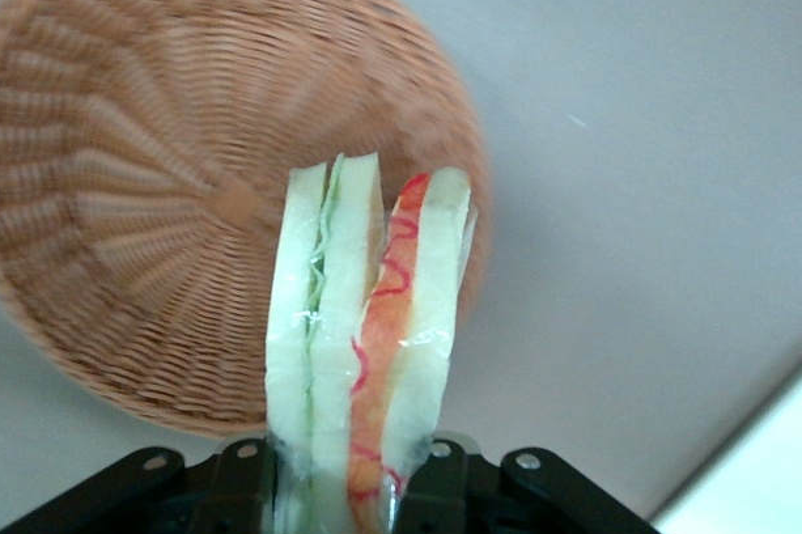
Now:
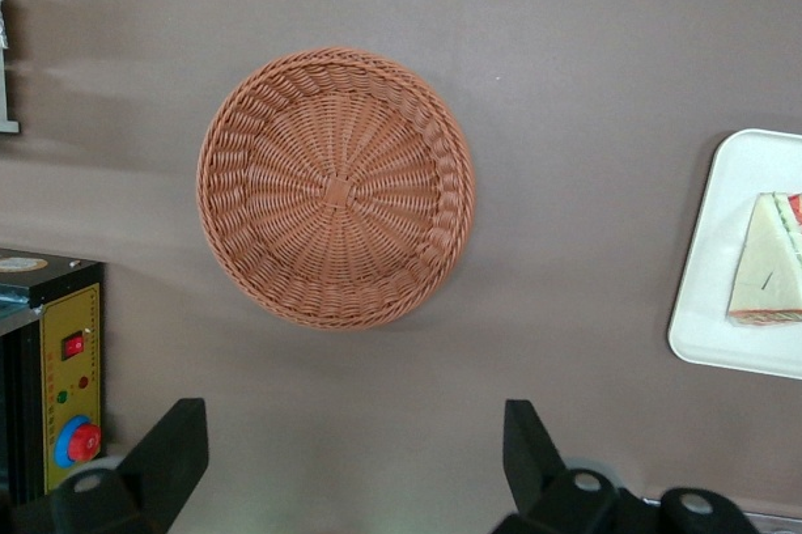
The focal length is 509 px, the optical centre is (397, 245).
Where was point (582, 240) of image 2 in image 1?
[583, 399]
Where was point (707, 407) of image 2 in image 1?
out of view
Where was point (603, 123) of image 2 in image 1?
[696, 255]
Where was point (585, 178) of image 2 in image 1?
[629, 321]
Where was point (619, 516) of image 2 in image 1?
on the gripper
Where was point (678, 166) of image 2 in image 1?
[760, 353]
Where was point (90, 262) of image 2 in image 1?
out of view
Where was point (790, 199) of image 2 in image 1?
out of view
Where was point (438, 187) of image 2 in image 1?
hidden
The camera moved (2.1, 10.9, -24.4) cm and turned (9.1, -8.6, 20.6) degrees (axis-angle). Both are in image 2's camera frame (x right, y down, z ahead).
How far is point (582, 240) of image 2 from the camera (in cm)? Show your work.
In image 1: (583, 399)
Lens distortion: small
Corrected for the turn = (583, 399) rotated by (-9.1, 8.6, -20.6) degrees = (753, 404)
Shift in x = 753 - 582 = 171 px
Pixels from centre = 753 - 397 = 356 px
Depth = (focal length × move right - pixels from centre × move ahead) / shift = (509 × 2.1 - 356 × (-24.4)) / 171 = (1068.9 - (-8686.4)) / 171 = 9755.3 / 171 = 57.0 cm
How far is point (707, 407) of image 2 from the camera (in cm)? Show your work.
In image 1: out of view, so can't triangulate
Depth ≈ 60.0 cm
